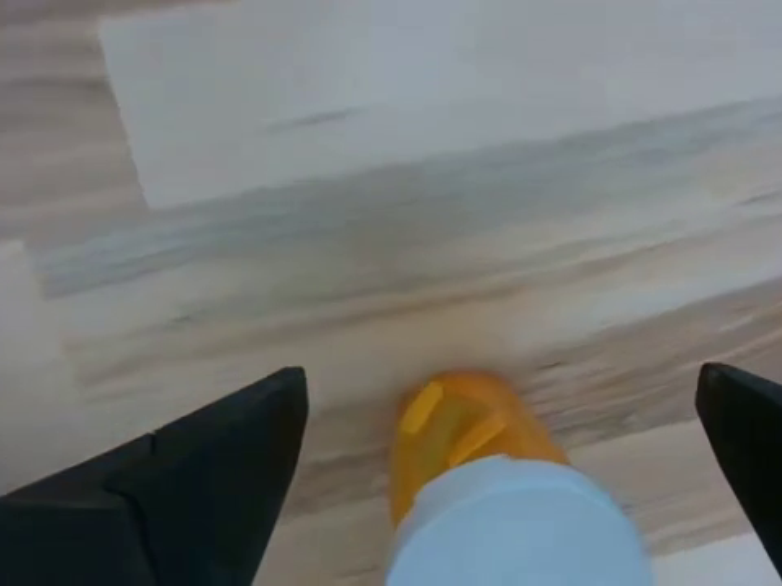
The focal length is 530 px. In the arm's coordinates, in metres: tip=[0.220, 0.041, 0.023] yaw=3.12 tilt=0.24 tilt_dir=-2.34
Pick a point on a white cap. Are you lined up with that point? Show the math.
White cap: at (512, 521)
Going straight down, the gripper lands at: (503, 390)
Gap right in the image ~ -0.008 m
Gap up in the image ~ -0.006 m
Image right, in the arm's axes = (cos(yaw), sin(yaw)) = (cos(3.12), sin(3.12)) = (-1.000, 0.022)
Image up, in the arm's axes = (-sin(yaw), cos(yaw)) = (-0.022, -1.000)
Move = gap right * image right + gap up * image up = -0.008 * (-1.000, 0.022) + (-0.006) * (-0.022, -1.000) = (0.008, 0.006) m
Goal = tip + move = (0.220, 0.041) + (0.008, 0.006) = (0.228, 0.047) m
Distance to move = sqrt(0.008**2 + 0.006**2) = 0.010 m
Lined up (within 0.02 m)? 0.010 < 0.02, so yes
